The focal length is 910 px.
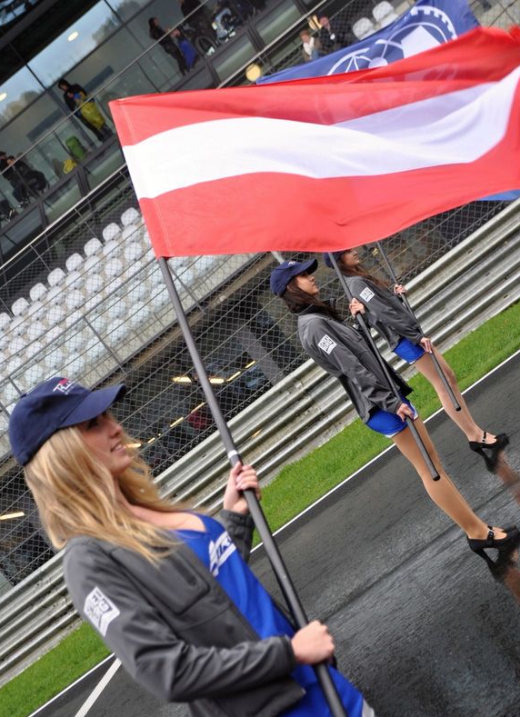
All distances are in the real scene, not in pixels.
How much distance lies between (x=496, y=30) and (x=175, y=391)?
8532 mm

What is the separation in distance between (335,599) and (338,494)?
2.56 meters

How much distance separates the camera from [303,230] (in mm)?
4319

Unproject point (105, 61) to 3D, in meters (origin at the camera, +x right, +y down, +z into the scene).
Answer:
(-3.73, -7.18, 22.25)

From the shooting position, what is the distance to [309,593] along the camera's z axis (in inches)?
279

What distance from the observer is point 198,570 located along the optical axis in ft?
8.28

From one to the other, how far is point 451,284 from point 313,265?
6.68m

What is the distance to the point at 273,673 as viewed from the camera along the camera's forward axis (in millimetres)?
2364

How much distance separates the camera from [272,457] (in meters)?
12.4

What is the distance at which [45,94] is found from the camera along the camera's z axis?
22.7m

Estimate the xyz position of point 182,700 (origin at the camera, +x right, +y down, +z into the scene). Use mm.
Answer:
(-198, 869, 2299)

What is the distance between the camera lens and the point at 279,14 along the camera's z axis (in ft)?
63.1

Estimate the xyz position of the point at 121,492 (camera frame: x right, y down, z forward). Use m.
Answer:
(-0.43, 0.41, 2.79)

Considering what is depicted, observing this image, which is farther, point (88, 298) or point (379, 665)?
point (88, 298)

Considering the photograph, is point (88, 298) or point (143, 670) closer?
point (143, 670)

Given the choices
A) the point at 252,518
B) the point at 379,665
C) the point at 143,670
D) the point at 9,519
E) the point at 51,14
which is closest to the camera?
the point at 143,670

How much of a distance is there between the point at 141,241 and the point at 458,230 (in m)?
4.94

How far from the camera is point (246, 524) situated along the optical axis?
3.11 metres

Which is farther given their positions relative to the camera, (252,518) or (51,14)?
(51,14)

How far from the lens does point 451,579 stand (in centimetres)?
587

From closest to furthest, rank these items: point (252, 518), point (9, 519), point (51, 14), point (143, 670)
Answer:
point (143, 670), point (252, 518), point (9, 519), point (51, 14)

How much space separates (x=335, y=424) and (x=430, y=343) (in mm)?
4498

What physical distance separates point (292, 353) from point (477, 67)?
837cm
